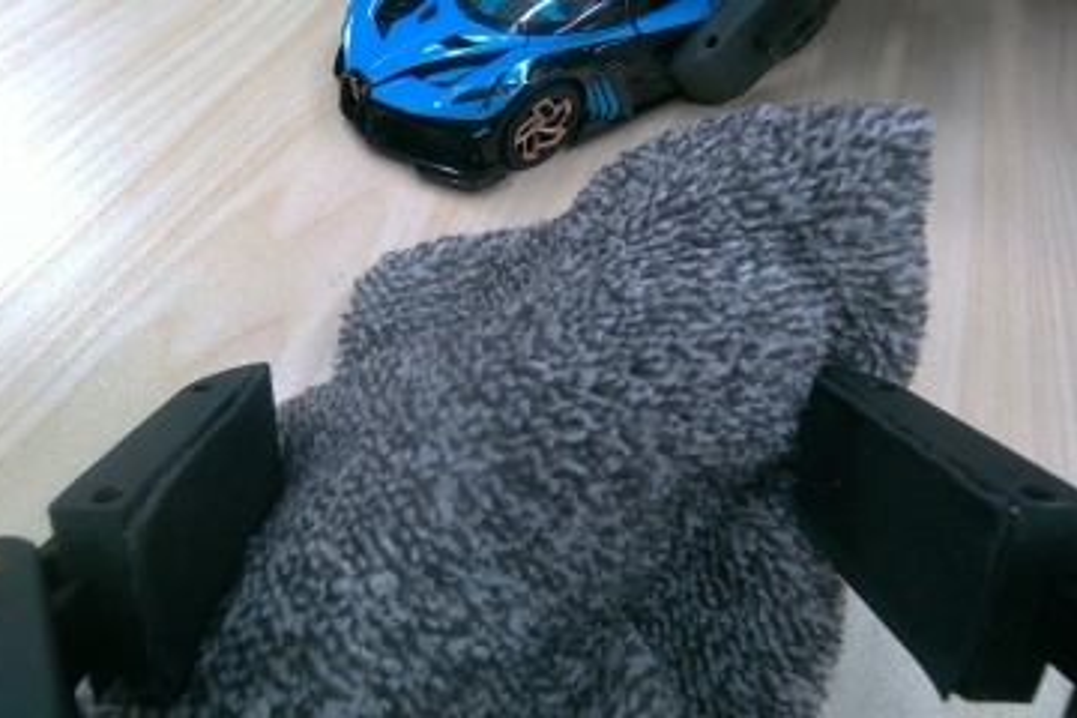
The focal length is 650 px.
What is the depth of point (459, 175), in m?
0.15
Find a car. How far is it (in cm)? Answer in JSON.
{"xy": [480, 82], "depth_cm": 14.5}
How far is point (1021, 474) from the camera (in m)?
0.06
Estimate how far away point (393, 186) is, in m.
0.15
